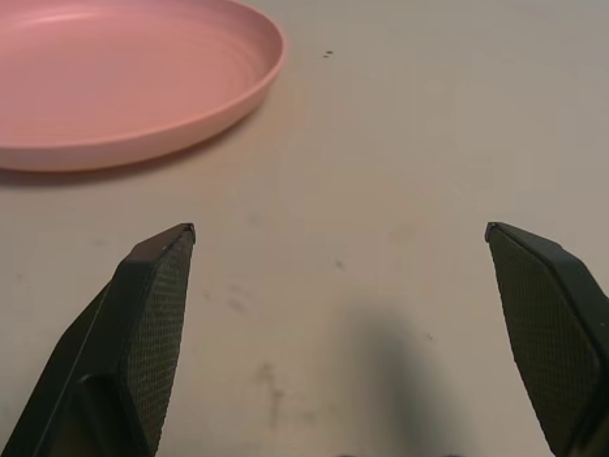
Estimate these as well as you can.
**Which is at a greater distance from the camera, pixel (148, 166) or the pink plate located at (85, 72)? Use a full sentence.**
In this photo, of pixel (148, 166) and the pink plate located at (85, 72), the more distant one is the pink plate located at (85, 72).

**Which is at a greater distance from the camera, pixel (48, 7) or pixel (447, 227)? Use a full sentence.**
In this photo, of pixel (48, 7) and pixel (447, 227), the more distant one is pixel (48, 7).

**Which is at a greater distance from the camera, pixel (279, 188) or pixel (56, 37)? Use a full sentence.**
In this photo, of pixel (279, 188) and pixel (56, 37), the more distant one is pixel (56, 37).

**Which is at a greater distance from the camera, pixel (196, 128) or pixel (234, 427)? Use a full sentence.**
In this photo, of pixel (196, 128) and pixel (234, 427), the more distant one is pixel (196, 128).

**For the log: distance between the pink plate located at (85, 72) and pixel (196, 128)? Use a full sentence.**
In the real scene, the pink plate located at (85, 72) and pixel (196, 128) are separated by 3.7 inches, point to point.

